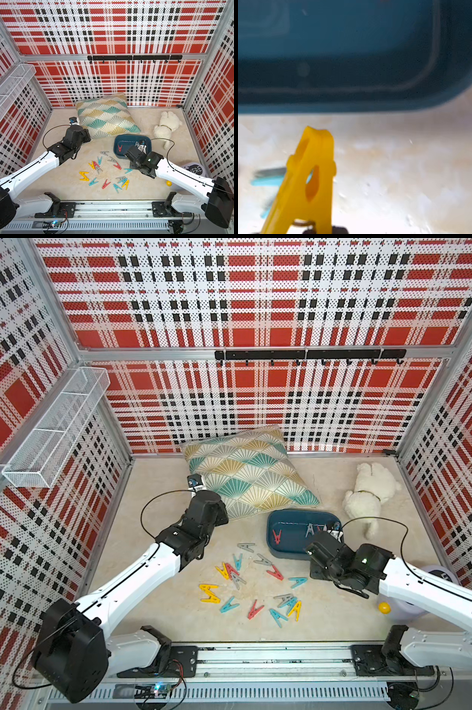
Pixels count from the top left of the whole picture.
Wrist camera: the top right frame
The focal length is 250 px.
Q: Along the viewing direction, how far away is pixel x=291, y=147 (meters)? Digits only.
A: 0.213
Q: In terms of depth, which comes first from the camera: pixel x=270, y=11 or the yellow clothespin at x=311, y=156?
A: yellow clothespin at x=311, y=156
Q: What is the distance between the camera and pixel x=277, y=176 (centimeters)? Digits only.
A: 21.3
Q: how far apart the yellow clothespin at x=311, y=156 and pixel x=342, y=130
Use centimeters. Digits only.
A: 12.8
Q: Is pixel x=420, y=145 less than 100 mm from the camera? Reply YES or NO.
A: NO
